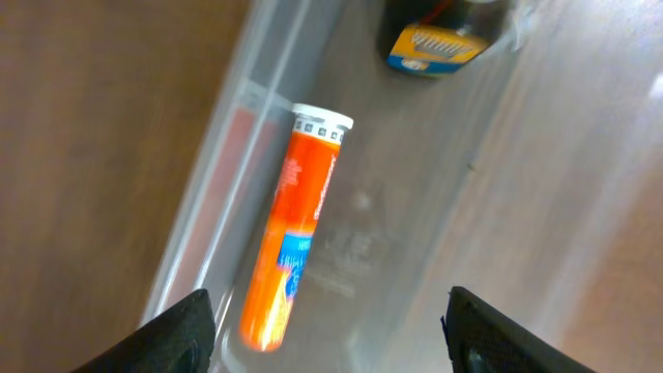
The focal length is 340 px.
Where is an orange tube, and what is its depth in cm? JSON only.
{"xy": [321, 124], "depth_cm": 17.9}
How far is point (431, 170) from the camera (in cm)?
21.0
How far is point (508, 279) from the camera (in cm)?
21.5
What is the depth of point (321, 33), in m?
0.203
